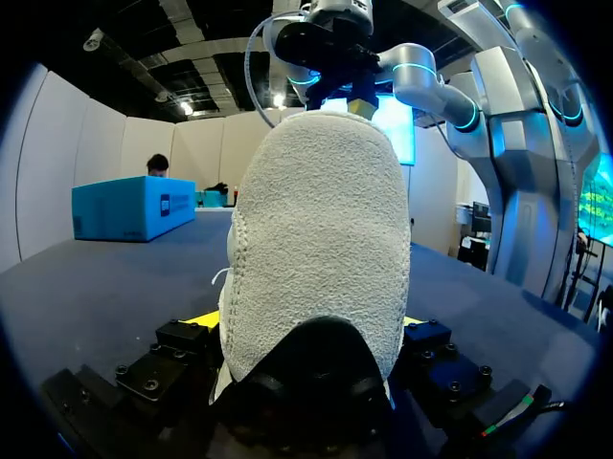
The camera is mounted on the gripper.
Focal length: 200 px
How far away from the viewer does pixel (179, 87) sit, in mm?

Its depth is about 3260 millimetres.

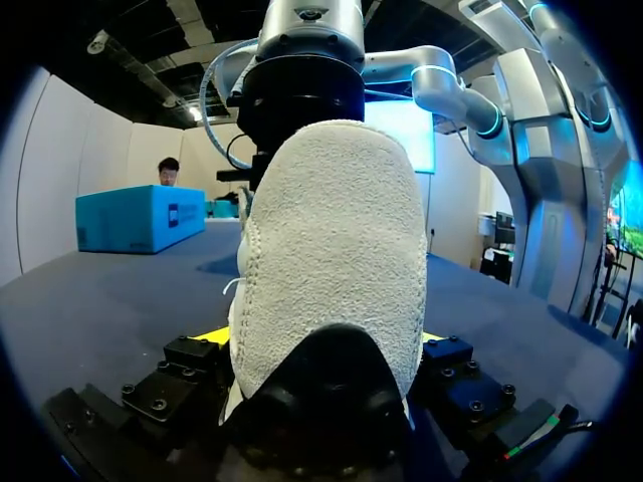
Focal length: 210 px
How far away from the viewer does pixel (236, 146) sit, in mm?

Its depth is about 2233 millimetres.

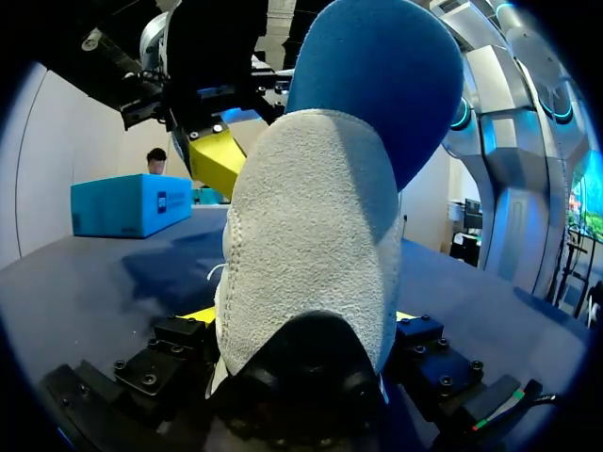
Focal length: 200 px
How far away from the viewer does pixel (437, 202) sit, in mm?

Its depth is about 2289 millimetres.

